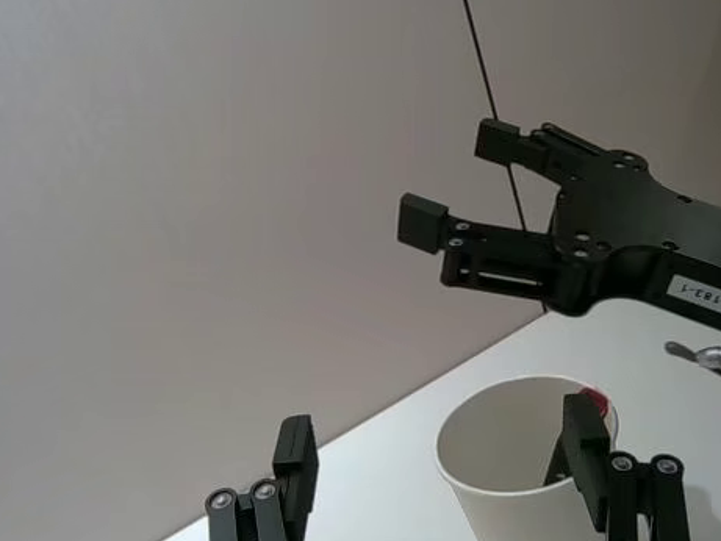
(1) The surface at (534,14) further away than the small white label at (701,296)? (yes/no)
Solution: Yes.
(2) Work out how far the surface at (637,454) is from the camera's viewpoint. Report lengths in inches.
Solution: Around 15.8 in.
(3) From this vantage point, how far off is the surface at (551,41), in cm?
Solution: Around 53.9 cm.
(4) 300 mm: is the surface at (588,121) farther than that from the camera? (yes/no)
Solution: Yes.
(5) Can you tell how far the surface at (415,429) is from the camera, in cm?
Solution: Around 50.6 cm.
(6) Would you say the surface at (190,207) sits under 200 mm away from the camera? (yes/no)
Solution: No.
